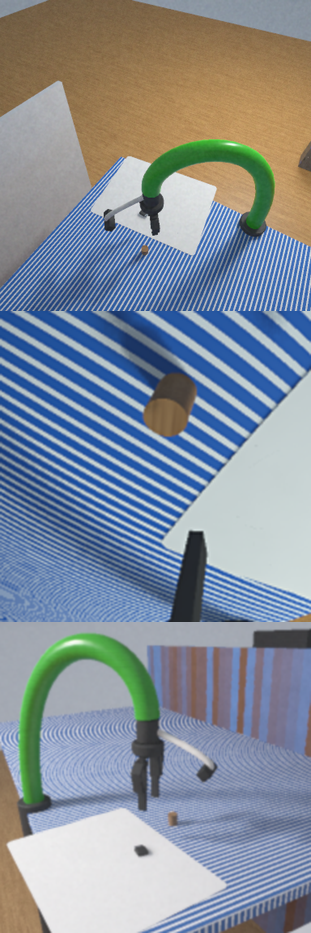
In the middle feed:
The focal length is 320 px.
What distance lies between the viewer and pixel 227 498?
0.228 meters

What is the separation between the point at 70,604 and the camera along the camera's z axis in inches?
19.42

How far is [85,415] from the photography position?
20.9 centimetres

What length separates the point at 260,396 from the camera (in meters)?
0.167

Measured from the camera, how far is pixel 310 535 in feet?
0.770

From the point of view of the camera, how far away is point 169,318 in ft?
0.495

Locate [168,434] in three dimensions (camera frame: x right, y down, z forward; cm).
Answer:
(0.6, -1.7, 16.5)

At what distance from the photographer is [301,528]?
0.231 metres

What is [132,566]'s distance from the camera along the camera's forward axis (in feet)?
1.111

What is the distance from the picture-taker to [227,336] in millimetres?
149

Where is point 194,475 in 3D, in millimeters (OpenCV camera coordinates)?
(27, 6, 222)
